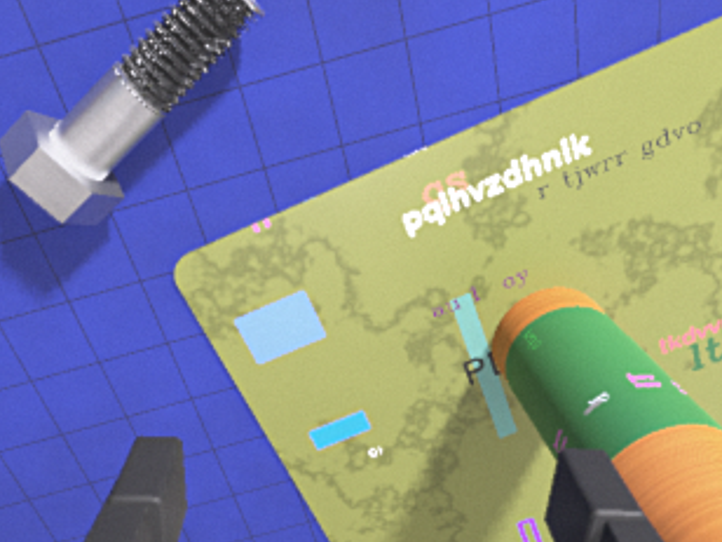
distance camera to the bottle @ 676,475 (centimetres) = 17.3
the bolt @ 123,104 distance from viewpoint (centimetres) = 18.7
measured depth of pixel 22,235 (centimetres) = 22.2
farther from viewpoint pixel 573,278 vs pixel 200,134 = pixel 573,278
